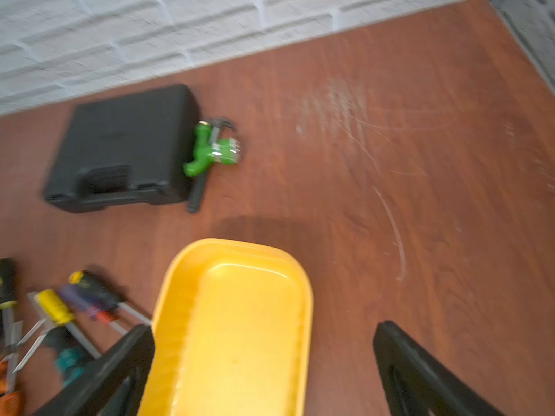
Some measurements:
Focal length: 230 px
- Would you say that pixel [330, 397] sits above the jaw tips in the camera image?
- No
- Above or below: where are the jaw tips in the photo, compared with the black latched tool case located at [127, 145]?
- Below
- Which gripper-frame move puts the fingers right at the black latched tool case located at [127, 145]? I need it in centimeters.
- Left by 21.5 centimetres / up by 0.5 centimetres / forward by 29.4 centimetres
